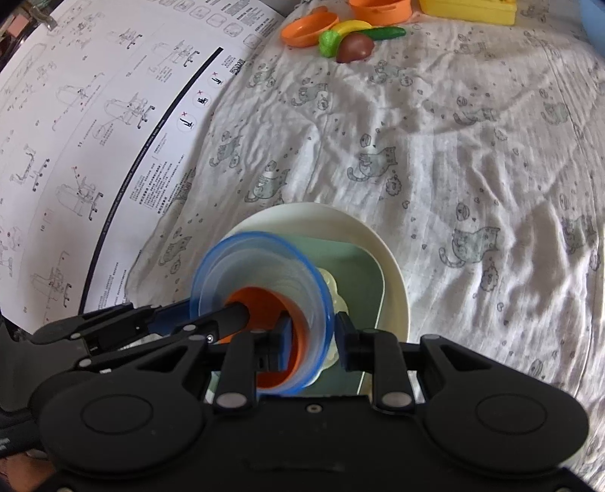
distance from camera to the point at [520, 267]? ~6.2 inches
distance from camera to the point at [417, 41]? ~10.2 inches
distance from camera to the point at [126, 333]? ~5.9 inches
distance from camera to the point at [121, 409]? ~1.7 inches
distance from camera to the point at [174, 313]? ~6.8 inches
